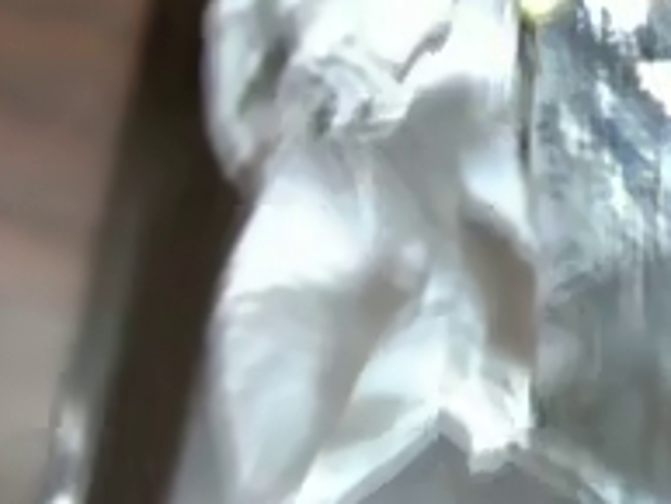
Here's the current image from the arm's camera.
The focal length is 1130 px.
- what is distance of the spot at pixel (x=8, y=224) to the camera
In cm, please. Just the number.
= 16
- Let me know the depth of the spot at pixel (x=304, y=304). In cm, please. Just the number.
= 12
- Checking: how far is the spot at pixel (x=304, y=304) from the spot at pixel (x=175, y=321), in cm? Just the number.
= 4
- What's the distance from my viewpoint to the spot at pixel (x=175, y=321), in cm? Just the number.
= 16
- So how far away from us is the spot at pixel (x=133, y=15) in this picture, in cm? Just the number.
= 15
